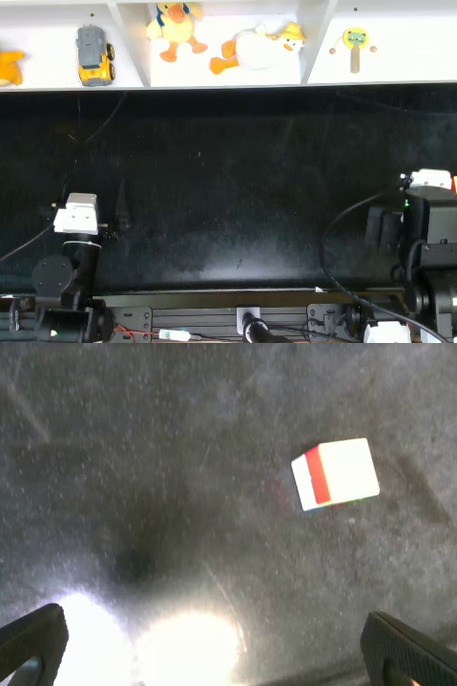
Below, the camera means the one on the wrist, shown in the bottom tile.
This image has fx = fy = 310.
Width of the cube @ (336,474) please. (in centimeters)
7.0

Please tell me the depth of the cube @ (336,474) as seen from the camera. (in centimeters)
27.1

